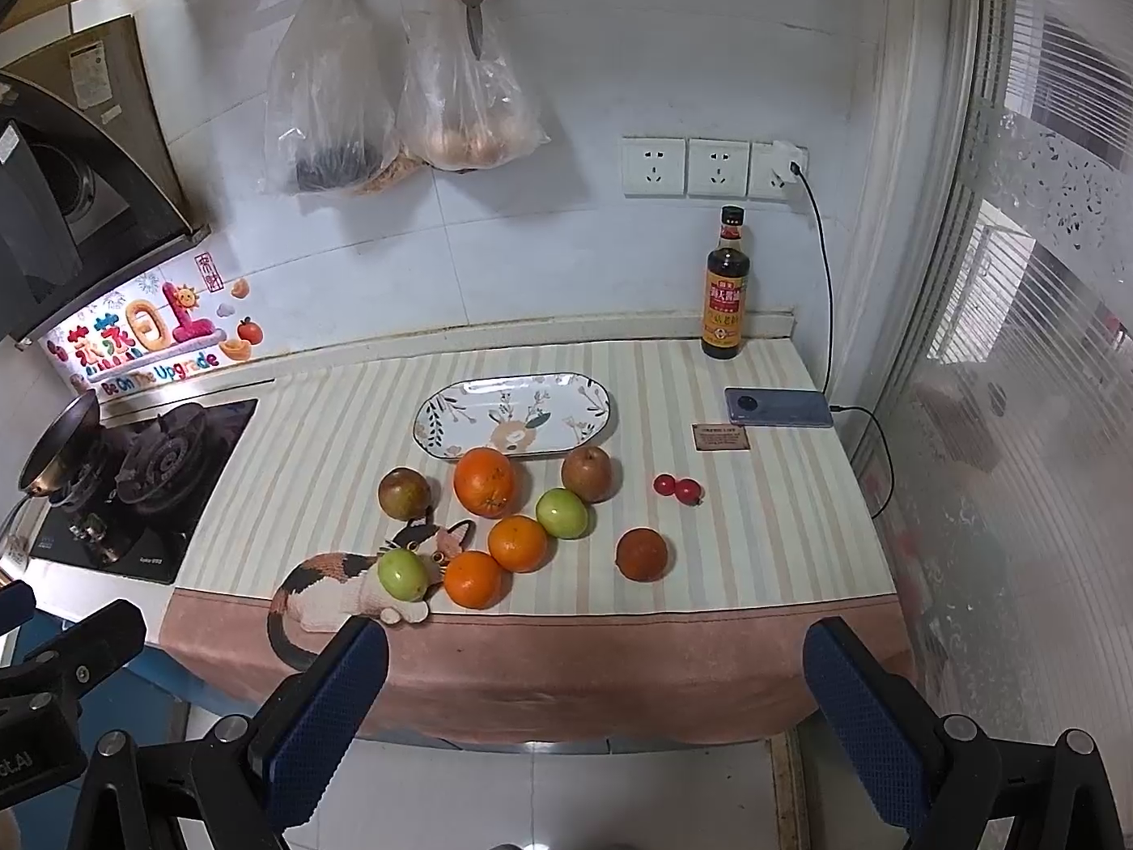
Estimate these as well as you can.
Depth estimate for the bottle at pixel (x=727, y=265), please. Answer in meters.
0.648 meters.
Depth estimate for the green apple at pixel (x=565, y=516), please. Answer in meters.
0.552 meters.
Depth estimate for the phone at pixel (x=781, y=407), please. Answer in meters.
0.688 meters.
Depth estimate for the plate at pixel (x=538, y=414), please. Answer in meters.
0.702 meters.
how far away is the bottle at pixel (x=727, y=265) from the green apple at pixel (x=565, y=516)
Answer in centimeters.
41.9 centimeters.
